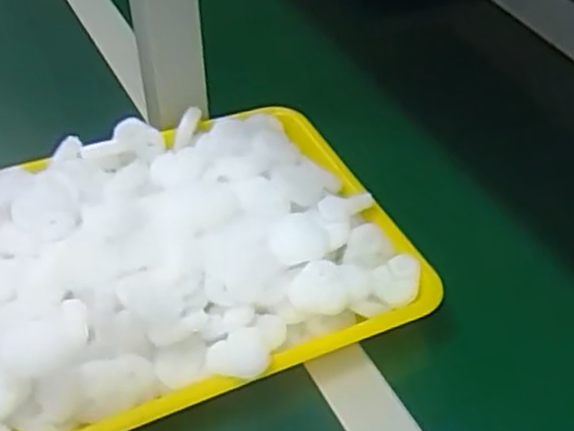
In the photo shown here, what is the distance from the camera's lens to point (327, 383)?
1.500 feet

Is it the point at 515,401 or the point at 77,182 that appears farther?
the point at 515,401

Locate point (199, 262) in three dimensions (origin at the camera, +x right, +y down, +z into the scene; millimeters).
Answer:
(-52, 29, 467)

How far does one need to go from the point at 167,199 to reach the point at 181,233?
1.20 inches

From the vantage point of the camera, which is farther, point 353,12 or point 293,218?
point 353,12

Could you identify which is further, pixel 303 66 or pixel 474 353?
pixel 303 66

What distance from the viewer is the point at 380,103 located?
3.393 ft

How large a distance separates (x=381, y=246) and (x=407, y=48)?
47.8 centimetres

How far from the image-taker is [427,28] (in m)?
0.90

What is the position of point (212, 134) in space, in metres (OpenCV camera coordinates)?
(-0.052, -0.058, 0.562)

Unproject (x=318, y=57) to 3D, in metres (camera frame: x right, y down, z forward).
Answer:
(0.046, -0.214, 1.050)

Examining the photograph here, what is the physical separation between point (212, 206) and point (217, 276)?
0.165ft

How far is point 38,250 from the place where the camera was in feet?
1.53

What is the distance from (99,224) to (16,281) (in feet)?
0.19

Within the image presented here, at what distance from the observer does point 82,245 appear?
0.47 metres

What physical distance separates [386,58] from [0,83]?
17.80 inches

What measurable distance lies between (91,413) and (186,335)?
6.7 cm

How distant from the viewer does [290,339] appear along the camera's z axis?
464 mm

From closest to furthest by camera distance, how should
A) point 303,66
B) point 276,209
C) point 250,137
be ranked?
point 276,209
point 250,137
point 303,66

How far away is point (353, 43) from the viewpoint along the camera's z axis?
38.54 inches

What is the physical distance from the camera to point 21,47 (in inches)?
33.91

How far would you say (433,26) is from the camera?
895 millimetres

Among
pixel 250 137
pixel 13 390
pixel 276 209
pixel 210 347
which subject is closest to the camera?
pixel 13 390
